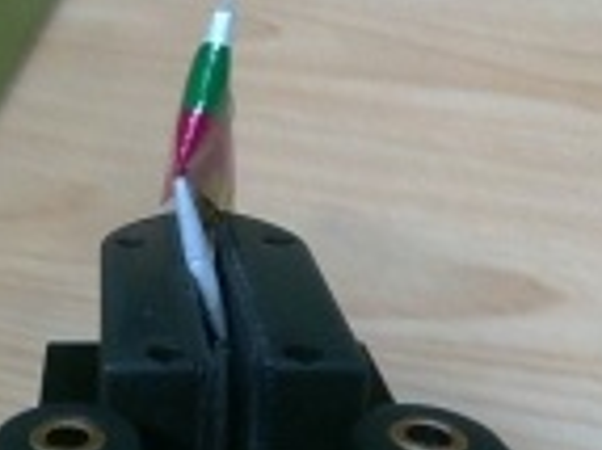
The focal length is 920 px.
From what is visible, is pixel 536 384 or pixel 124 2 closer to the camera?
pixel 536 384

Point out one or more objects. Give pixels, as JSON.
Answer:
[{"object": "sachet", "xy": [208, 103]}]

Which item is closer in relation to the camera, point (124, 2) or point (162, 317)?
point (162, 317)

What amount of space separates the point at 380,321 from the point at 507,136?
0.055m

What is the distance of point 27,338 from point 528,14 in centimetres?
13.9

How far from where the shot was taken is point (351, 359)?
0.080 metres

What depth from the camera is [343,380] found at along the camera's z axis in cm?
7.8

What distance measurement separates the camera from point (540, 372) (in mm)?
169

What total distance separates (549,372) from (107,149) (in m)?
0.100

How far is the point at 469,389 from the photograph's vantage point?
0.166 metres

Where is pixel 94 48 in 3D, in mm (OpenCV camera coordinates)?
(-51, -44, 223)

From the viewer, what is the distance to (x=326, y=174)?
197 millimetres

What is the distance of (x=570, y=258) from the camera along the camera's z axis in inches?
7.25

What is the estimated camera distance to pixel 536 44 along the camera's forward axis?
0.223m

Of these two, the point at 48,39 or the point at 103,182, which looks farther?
the point at 48,39

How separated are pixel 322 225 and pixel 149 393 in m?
0.114

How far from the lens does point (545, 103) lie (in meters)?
0.211

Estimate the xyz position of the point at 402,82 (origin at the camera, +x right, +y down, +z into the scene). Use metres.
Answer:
(0.021, -0.032, 0.215)
